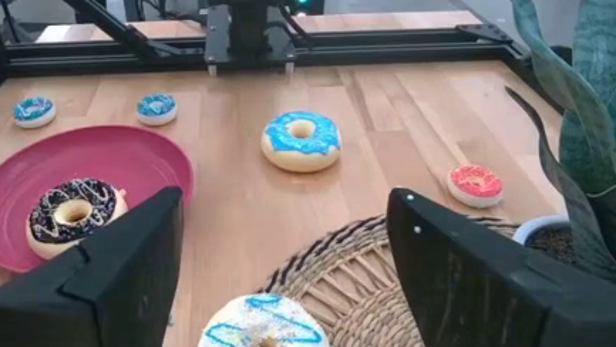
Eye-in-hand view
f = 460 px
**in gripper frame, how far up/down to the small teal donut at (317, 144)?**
It's 0.110 m down in the gripper's frame.

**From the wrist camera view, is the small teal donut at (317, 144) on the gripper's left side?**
No.

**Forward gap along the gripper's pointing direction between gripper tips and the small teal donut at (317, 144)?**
Around 0.339 m forward.

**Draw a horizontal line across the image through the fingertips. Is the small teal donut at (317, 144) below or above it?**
The small teal donut at (317, 144) appears above the fingertips in the image.

